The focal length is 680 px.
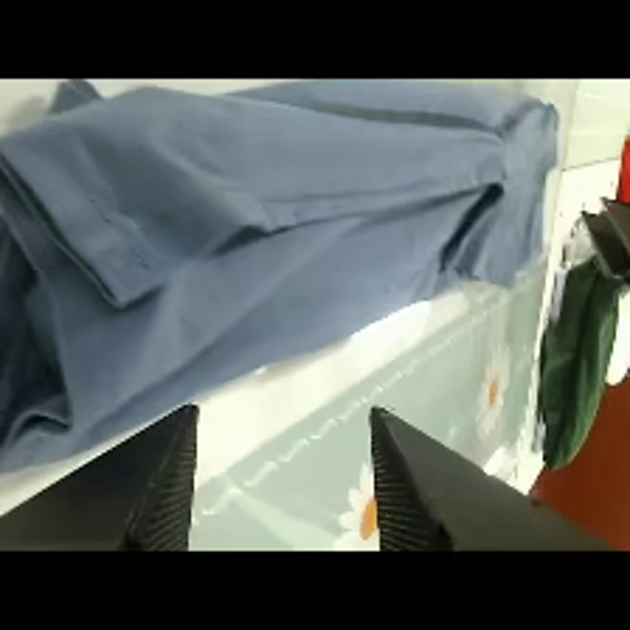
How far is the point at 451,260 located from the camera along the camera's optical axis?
540 mm

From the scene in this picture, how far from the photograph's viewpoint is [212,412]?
13.39 inches

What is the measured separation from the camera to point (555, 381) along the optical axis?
103.5 cm

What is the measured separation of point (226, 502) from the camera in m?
0.366

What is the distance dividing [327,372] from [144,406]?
0.178 m

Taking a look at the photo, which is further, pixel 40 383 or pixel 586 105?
pixel 586 105

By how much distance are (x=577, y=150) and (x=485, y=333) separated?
36.9 cm

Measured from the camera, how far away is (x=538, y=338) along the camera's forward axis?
0.959 metres

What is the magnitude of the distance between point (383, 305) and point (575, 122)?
1.876 ft

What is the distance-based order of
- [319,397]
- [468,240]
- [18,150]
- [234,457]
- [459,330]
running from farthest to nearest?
[459,330] > [468,240] > [319,397] > [234,457] > [18,150]

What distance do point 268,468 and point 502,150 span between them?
29.4 cm

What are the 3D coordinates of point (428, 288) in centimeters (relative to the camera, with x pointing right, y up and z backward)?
(10.6, 3.0, -52.9)

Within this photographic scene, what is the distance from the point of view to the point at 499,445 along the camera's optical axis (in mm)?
876

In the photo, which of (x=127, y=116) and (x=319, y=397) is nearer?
(x=127, y=116)

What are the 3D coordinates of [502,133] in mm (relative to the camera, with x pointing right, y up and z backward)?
(160, 148, -518)

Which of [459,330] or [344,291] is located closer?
[344,291]

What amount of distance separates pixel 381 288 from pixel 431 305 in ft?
0.444

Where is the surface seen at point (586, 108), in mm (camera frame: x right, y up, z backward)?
(393, 293, -907)

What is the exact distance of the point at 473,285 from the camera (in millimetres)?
648

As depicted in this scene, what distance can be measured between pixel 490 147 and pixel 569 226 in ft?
1.793

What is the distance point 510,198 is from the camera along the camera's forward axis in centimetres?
54.0

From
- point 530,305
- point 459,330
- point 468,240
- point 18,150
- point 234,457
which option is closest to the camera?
point 18,150

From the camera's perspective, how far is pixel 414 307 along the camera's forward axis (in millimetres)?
534
